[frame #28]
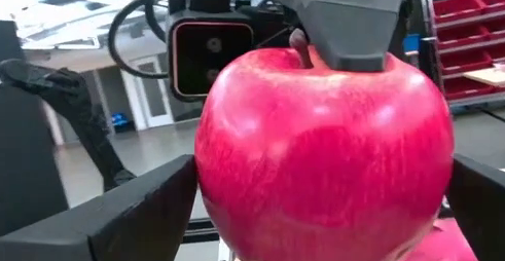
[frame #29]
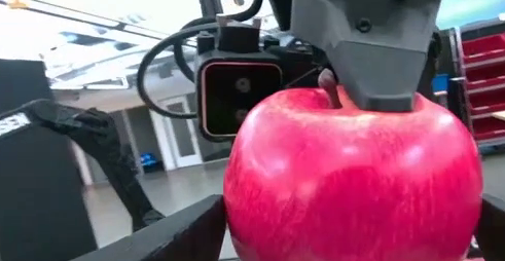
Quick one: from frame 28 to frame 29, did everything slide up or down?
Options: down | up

down

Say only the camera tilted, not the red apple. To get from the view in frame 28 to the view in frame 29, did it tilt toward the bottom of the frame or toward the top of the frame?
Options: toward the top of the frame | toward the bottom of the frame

toward the top of the frame

